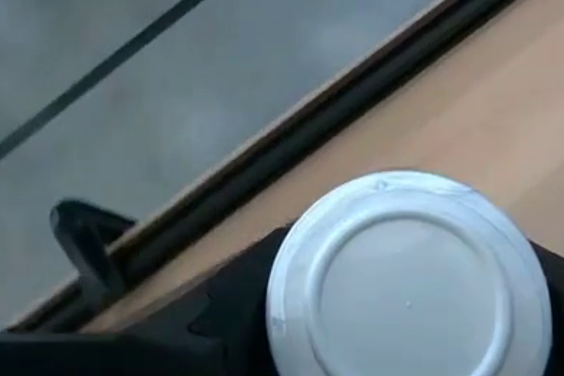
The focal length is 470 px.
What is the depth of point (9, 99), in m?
1.75
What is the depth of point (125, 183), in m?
1.43
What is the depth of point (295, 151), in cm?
28.9
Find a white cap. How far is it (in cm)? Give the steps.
Location: (411, 305)
Opposite edges: (267, 299), (548, 299)
Span in pixels = 548 − 267 = 281 px
True span ≈ 4.5 cm
Depth = focal length × true span / span in pixels = 470 × 4.5 / 281 = 7.5 cm
